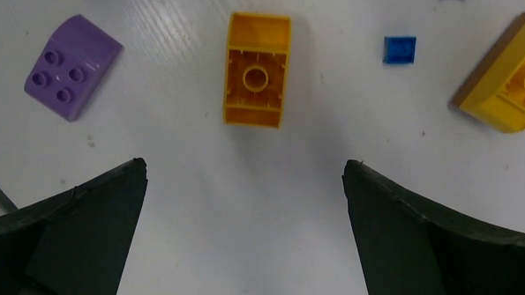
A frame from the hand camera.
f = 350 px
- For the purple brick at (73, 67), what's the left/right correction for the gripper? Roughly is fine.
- left 0.10 m
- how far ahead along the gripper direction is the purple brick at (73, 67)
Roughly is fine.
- about 0.07 m
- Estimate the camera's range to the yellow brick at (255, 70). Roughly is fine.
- about 0.18 m
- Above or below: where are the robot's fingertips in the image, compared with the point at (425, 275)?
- above
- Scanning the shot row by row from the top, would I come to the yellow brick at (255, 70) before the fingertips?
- yes
